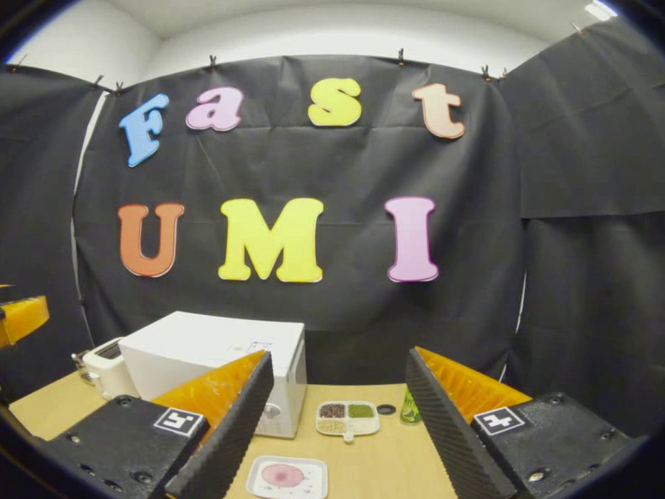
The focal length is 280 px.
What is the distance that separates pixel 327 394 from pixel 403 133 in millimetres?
1003

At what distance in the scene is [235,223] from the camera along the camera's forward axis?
87.0cm

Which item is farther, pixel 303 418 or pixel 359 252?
pixel 359 252

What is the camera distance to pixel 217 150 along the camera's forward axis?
2.810 ft

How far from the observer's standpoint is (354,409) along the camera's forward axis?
1.989 feet

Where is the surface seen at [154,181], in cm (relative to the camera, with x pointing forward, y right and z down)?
(86.1, -70.4, -30.3)

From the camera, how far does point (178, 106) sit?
84.7 cm

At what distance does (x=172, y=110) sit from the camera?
0.847m

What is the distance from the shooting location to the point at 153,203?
0.863m

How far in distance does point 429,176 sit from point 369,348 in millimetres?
706

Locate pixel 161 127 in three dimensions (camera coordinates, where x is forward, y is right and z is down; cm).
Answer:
(85.0, -71.8, -58.0)

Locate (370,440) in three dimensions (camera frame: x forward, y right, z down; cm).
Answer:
(48.3, 9.2, 51.7)

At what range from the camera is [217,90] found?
32.84 inches

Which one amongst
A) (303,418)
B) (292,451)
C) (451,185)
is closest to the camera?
(292,451)

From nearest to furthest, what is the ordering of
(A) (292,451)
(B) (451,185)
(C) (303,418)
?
1. (A) (292,451)
2. (C) (303,418)
3. (B) (451,185)

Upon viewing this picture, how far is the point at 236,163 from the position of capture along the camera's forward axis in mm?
861

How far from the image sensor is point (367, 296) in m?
0.869

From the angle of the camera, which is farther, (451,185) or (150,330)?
(451,185)

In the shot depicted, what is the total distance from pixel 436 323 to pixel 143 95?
1708mm

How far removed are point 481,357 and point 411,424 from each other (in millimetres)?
507

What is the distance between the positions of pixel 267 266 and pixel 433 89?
3.269 feet

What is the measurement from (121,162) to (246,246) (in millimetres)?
780
